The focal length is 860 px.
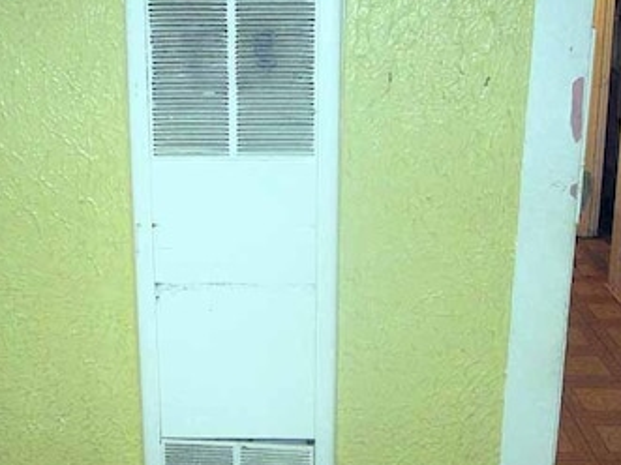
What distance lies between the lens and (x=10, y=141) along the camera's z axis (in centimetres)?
161

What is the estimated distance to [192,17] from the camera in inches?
58.6

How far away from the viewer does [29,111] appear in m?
1.60

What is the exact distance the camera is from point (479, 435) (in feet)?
5.88

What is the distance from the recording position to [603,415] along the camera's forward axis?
302 centimetres

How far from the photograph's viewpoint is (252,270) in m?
1.64

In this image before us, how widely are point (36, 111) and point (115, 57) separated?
0.18 m

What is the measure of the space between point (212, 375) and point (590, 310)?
2677 millimetres

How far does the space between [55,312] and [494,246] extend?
874mm

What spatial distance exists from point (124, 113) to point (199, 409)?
1.99ft

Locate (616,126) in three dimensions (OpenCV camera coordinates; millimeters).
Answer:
(1699, -592, 4909)

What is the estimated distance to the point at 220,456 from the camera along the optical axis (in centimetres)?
175

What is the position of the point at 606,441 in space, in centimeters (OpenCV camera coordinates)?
(96, 68, 287)

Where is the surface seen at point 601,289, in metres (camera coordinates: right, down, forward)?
(1.39, 0.27, 4.23)

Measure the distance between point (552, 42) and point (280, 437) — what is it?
3.01 ft

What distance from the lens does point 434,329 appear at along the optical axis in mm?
1725

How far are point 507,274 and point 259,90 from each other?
600mm

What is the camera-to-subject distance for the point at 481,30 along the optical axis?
5.16ft
